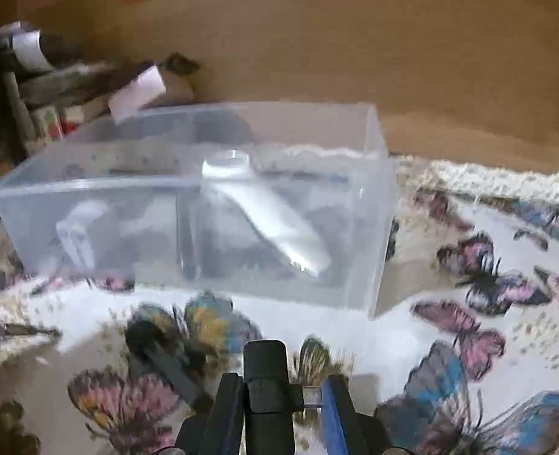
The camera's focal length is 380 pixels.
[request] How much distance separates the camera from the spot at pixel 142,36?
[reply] 40.0cm.
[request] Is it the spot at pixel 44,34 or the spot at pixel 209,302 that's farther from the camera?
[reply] The spot at pixel 44,34.
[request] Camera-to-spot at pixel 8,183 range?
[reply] 21.9cm.
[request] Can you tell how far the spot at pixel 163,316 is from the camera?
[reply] 19.7cm.
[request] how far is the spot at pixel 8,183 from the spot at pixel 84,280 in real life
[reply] 9.5cm.
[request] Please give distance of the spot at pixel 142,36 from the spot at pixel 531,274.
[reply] 46.7cm.
